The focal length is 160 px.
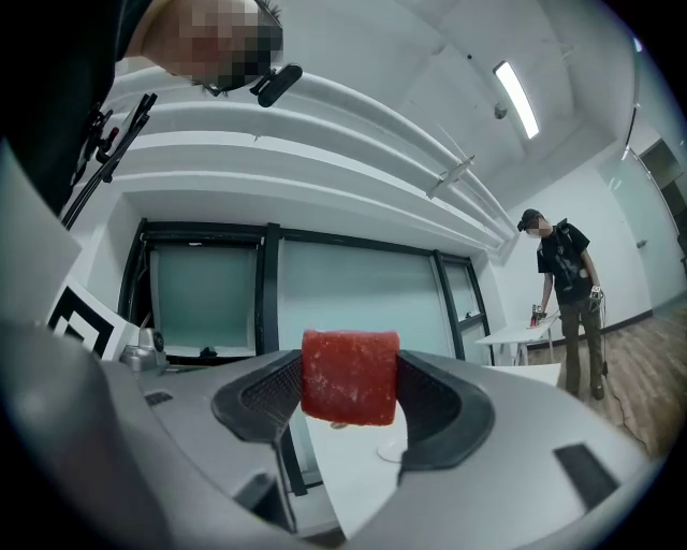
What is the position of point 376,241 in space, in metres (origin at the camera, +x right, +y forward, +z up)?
(0.258, 1.374, 0.291)

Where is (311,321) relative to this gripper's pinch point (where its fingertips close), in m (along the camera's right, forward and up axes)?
(-0.212, 0.887, -0.245)

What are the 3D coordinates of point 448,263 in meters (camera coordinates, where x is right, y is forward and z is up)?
(1.300, 1.878, 0.141)

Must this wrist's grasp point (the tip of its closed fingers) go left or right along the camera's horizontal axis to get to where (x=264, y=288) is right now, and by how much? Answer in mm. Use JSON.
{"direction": "left", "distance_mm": 438}

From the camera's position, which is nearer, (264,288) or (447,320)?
(264,288)

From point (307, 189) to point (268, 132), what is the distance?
1.213 ft

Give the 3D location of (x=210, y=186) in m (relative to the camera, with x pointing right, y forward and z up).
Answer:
(-0.688, 0.622, 0.449)

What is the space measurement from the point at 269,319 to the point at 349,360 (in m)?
0.812

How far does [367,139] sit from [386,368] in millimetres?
1019

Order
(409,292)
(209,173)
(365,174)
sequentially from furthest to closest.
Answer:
(409,292), (365,174), (209,173)

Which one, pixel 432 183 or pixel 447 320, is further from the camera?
pixel 447 320

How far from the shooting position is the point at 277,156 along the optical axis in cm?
74.6

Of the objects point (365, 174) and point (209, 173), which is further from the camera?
point (365, 174)

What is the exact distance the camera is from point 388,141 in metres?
1.462

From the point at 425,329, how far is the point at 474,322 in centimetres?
108.4

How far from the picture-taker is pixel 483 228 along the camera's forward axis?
184.0 centimetres

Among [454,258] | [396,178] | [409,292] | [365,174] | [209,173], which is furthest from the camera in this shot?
[454,258]

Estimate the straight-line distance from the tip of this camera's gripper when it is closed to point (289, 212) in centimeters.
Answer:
95.0

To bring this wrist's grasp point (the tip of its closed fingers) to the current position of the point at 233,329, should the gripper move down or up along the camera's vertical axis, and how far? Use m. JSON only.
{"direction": "down", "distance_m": 0.289}

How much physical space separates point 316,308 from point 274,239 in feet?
1.694

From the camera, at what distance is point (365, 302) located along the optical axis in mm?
1207

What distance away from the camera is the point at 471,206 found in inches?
51.17

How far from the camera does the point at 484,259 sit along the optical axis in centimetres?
191.8

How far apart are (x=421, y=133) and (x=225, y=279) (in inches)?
57.08

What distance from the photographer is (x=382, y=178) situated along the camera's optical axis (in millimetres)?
1023

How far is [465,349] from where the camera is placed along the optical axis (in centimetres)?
158.6

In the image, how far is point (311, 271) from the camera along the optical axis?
110.3 cm
